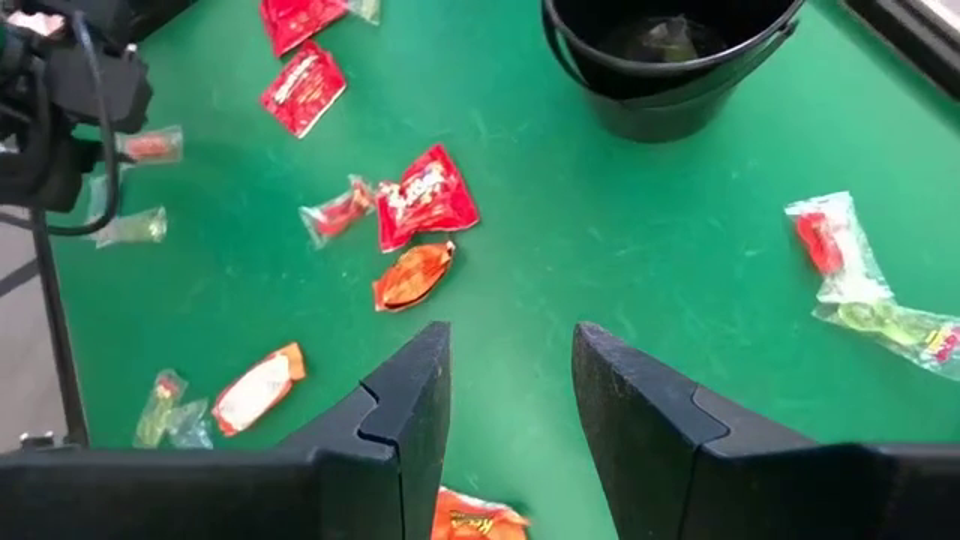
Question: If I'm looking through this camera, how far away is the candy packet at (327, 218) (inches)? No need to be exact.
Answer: 16 inches

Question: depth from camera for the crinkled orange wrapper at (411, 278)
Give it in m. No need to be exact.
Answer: 0.37 meters

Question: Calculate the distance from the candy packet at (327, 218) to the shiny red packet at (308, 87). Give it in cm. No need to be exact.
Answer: 14 centimeters

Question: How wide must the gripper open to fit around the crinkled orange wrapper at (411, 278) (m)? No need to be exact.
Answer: 0.03 meters

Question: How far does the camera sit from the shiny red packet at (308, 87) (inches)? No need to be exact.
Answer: 18 inches

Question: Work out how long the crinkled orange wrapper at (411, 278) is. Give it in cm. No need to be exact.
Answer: 8 centimeters

